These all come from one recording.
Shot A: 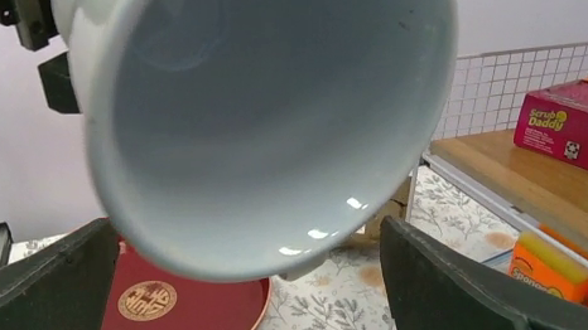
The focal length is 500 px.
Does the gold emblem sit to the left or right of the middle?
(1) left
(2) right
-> (1)
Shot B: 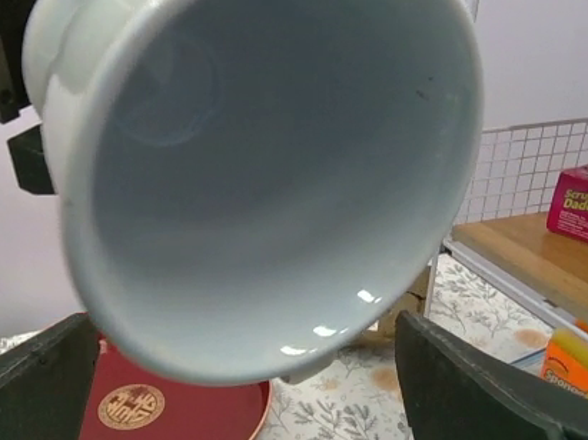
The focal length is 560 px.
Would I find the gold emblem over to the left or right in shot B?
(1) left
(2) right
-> (1)
